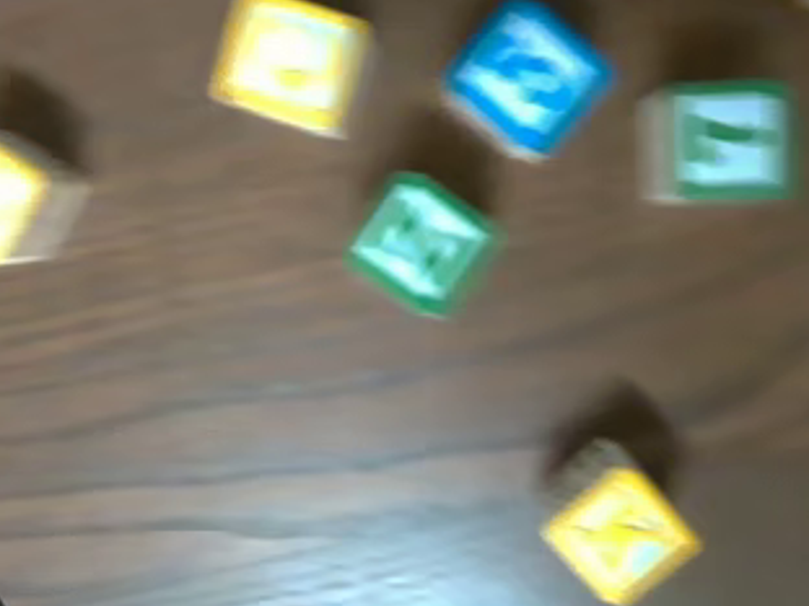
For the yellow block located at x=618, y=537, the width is 3.2 cm.
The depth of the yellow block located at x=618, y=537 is 23.6 cm.
